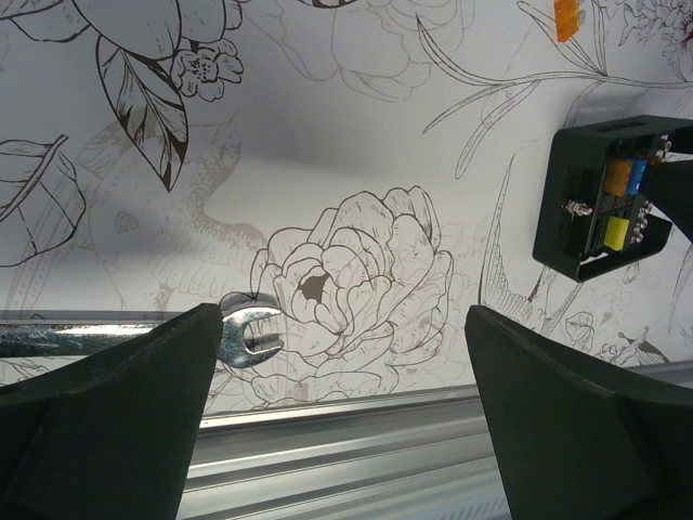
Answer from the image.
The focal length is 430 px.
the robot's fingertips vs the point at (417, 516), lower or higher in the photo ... Higher
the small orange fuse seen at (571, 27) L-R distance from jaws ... Right 0.119 m
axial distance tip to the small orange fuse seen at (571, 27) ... 0.143 m
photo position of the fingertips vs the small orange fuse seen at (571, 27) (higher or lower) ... Lower
